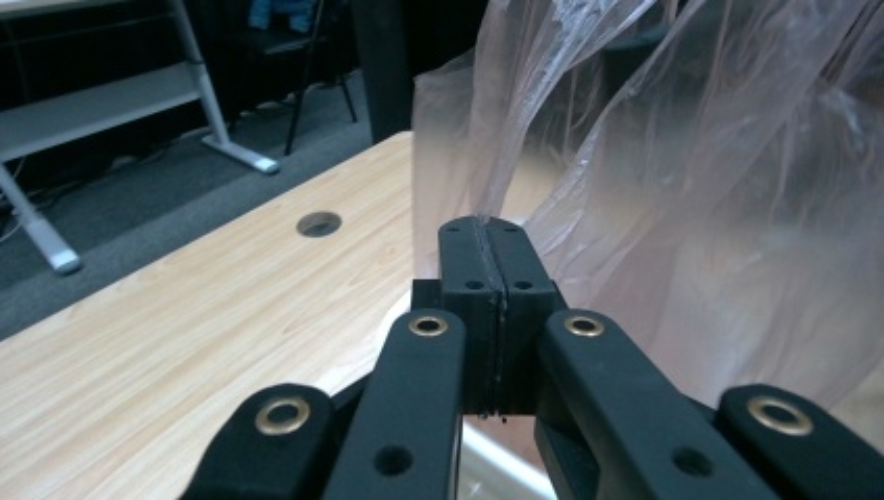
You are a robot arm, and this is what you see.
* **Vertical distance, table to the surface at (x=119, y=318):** 0 millimeters
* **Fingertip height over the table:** 224 millimeters
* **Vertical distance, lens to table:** 296 millimeters
